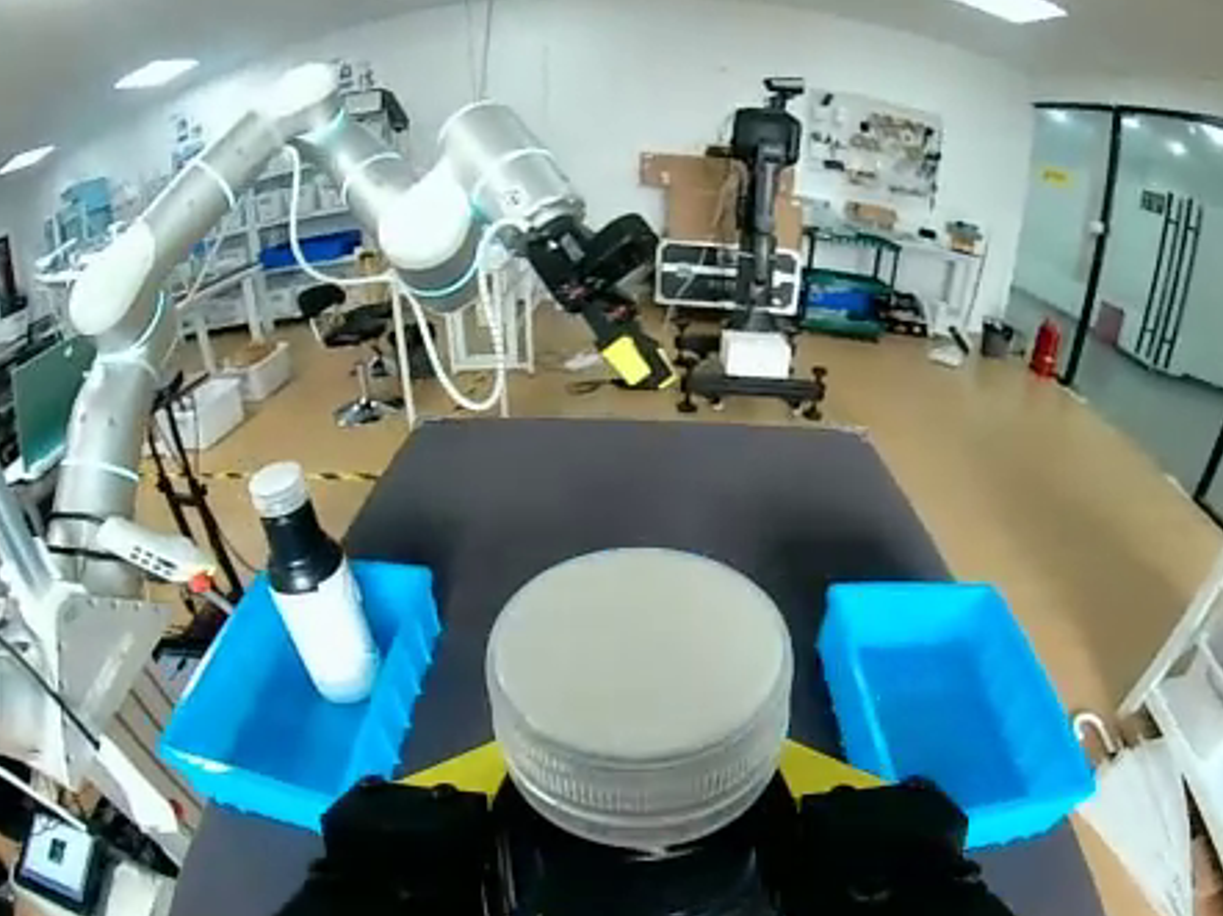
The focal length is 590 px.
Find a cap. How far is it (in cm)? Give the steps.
Pixel: (637, 660)
Edges: (487, 684), (788, 713)
Size in pixels = √((788 − 487)² + (713 − 684)²) = 302 px
Actual size ≈ 4.1 cm
Depth = focal length × actual size ÷ size in pixels = 590 × 4.1 ÷ 302 = 8.0 cm
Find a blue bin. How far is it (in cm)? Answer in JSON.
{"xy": [944, 698], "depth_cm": 45.9}
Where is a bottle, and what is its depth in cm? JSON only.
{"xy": [311, 582], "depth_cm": 34.2}
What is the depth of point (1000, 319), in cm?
439.6
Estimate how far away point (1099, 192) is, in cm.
290.6
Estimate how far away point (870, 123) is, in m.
3.544
